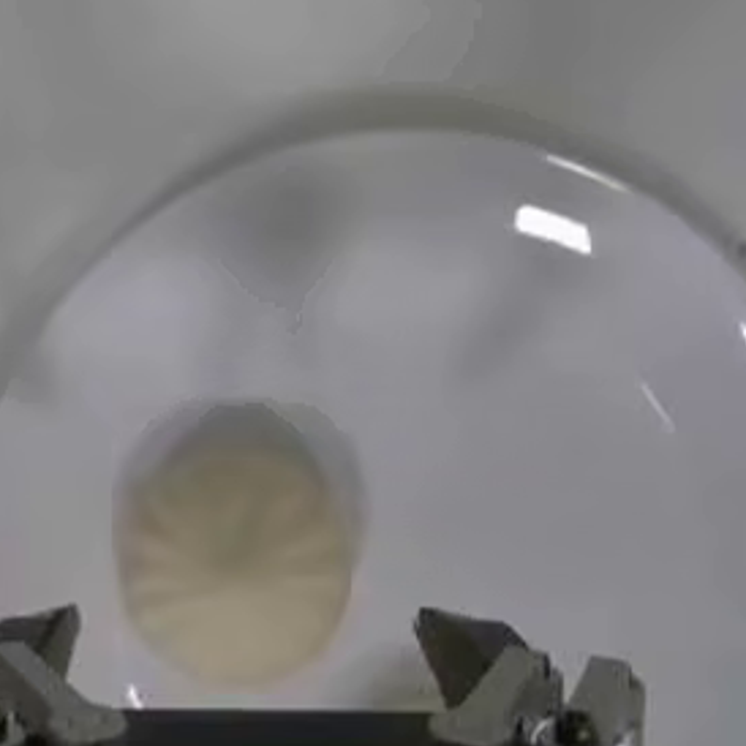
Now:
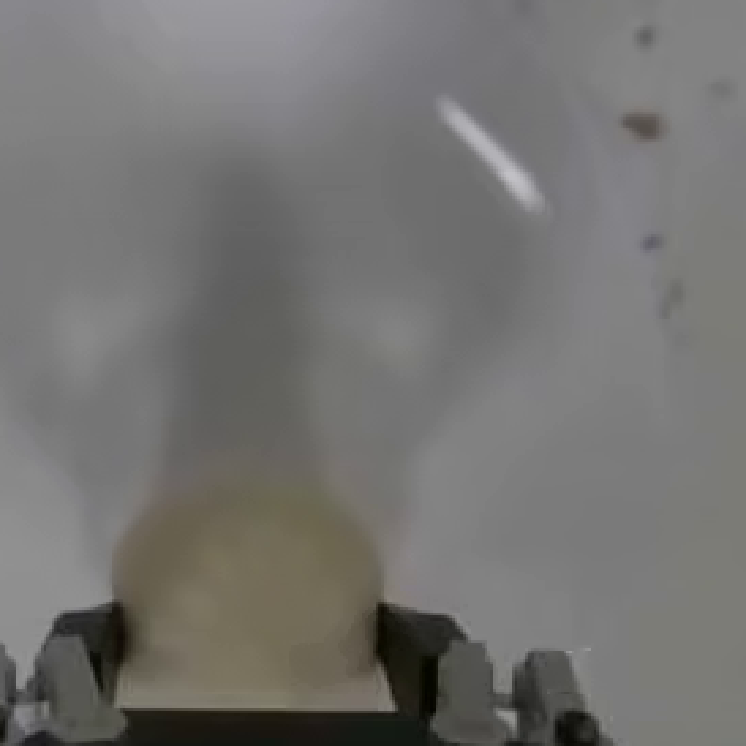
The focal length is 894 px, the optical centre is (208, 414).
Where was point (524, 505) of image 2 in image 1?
[737, 694]
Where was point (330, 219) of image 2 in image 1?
[573, 440]
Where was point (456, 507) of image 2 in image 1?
[675, 693]
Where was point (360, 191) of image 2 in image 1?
[600, 417]
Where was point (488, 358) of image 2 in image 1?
[708, 563]
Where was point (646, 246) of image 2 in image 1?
out of view
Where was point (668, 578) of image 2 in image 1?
out of view
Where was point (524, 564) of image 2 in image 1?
out of view
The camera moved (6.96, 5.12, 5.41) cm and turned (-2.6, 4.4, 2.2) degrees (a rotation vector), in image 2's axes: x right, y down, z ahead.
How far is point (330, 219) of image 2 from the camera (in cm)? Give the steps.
Match in image 1: (573, 440)
Lens distortion: small
With the camera's turn undone = (573, 440) rotated by (2.6, -4.4, -2.2) degrees = (495, 387)
Disparity in y = 387 - 219 = 168 px
Pixels from centre = 387 - 414 = -27 px
Depth = (focal length * move down - pixels from centre * move ahead) / disparity = (894 * 5.12 - (-27) * 5.41) / 168 = (4577.28 - (-146.07)) / 168 = 4723.35 / 168 = 28.1 cm
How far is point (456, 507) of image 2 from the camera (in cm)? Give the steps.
Match in image 1: (675, 693)
Lens distortion: small
With the camera's turn undone = (675, 693) rotated by (2.6, -4.4, -2.2) degrees = (595, 624)
Disparity in x = 595 - 456 = 139 px
Pixels from centre = 595 - 208 = 387 px
Depth = (focal length * move right - pixels from centre * move ahead) / disparity = (894 * 6.96 - 387 * 5.41) / 139 = (6222.24 - 2093.67) / 139 = 4128.57 / 139 = 29.7 cm
